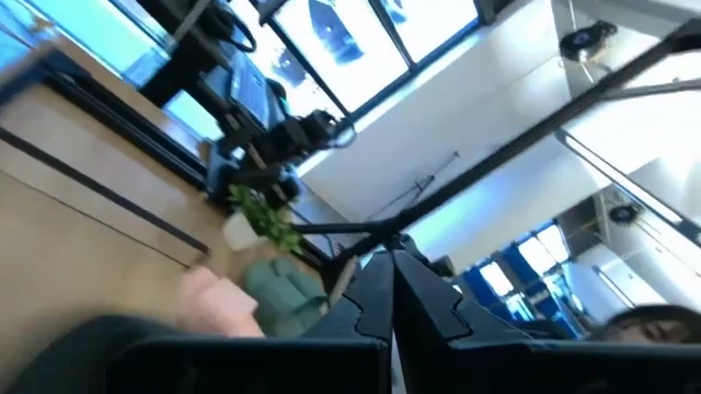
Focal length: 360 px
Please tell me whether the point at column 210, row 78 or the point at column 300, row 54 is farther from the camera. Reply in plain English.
Looks like the point at column 300, row 54.
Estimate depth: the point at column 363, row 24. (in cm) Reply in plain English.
Its depth is about 319 cm.
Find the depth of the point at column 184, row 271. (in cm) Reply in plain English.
The camera is 57 cm from the point at column 184, row 271.
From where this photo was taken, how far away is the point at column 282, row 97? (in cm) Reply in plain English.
That's 140 cm.
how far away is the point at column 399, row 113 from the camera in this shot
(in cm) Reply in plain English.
339 cm or so.
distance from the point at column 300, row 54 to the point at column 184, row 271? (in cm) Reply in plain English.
It's about 304 cm.
